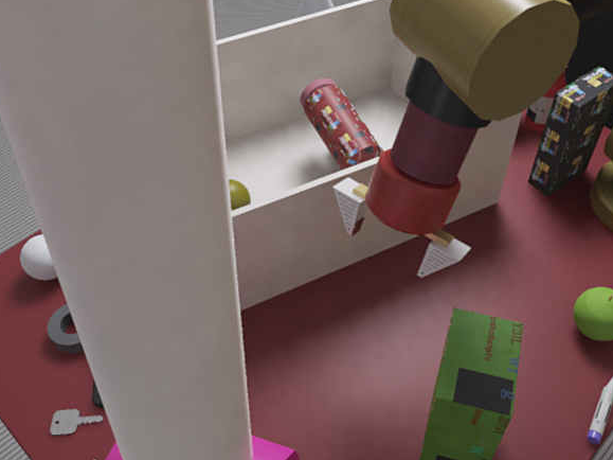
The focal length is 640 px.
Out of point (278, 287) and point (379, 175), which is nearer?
point (379, 175)

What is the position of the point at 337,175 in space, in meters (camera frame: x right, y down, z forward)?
(0.034, -0.060, 0.703)

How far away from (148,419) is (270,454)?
149mm

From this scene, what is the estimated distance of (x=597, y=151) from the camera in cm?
94.7

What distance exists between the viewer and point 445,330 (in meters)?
0.766

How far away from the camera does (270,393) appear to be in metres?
0.727

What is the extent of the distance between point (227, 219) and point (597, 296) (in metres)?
0.567

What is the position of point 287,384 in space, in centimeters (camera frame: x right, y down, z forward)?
(-2.1, 17.5, 73.3)

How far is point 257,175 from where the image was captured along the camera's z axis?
3.091ft

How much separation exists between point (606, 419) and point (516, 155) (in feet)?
1.384

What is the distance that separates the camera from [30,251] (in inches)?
31.73

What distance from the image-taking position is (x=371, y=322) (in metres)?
0.778

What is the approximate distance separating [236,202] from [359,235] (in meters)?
0.171

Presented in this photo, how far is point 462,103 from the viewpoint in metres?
0.505

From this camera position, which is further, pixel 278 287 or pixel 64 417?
pixel 278 287

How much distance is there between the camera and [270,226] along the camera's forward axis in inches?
27.94
